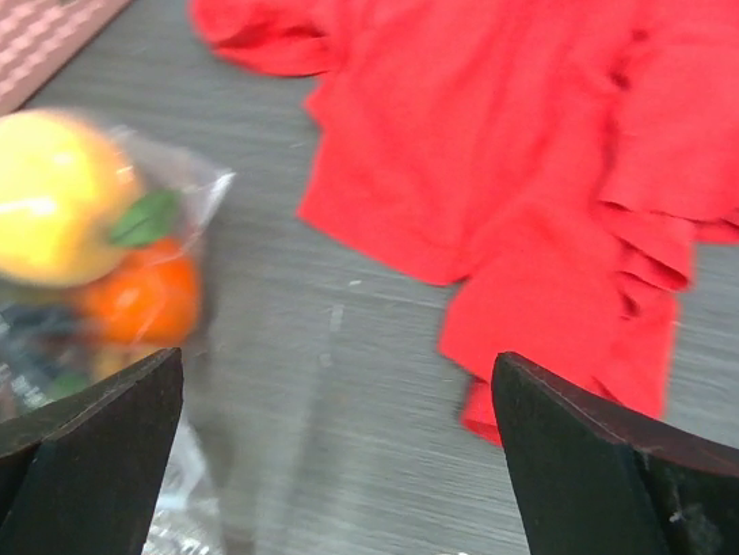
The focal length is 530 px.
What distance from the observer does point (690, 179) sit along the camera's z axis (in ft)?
1.04

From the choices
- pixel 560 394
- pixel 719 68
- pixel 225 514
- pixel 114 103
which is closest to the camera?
pixel 560 394

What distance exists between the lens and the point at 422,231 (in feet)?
1.09

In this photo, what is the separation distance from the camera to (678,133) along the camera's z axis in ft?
1.04

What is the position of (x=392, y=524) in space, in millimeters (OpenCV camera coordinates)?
(13, 134, 285)

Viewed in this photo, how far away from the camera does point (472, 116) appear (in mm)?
348

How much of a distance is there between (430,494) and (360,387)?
0.232ft

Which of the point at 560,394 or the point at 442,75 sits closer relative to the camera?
the point at 560,394

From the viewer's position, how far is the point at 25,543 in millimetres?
73

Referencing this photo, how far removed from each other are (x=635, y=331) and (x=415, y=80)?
0.20m

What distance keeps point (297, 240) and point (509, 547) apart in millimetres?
216

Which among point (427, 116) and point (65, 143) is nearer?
point (65, 143)

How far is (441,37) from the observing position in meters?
0.35

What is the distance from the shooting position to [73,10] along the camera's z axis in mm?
368

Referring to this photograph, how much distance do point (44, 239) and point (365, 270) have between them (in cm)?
17.8

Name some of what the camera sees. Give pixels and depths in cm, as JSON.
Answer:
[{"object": "orange", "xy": [144, 297], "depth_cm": 26.8}]

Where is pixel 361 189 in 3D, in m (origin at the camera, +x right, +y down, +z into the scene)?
(-0.005, -0.055, 0.340)

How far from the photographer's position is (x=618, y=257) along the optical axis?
300 mm
